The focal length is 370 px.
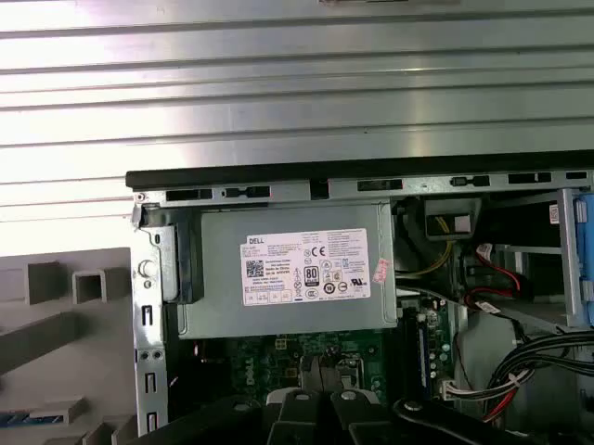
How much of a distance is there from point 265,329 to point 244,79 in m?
0.27

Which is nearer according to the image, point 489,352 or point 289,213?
point 289,213

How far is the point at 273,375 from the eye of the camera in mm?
361

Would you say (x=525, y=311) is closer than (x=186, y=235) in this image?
No

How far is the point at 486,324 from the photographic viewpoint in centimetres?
38.2

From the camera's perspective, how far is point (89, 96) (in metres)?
0.38

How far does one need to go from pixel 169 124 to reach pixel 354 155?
195mm

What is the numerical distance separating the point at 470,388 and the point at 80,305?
0.41 m

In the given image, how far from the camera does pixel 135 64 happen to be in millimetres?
382

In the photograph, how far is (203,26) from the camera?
1.257 feet

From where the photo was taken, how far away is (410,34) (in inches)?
15.27

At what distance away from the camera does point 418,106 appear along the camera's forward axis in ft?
1.27

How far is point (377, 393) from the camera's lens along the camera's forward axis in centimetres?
35.9

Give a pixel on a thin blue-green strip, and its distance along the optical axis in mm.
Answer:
[18, 416], 351 mm

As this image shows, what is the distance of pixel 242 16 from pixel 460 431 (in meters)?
0.41

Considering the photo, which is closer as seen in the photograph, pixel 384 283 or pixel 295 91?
pixel 384 283

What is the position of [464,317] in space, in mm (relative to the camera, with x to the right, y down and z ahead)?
(172, 92, 373)

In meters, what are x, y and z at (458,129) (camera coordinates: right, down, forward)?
(0.173, -0.104, 0.387)
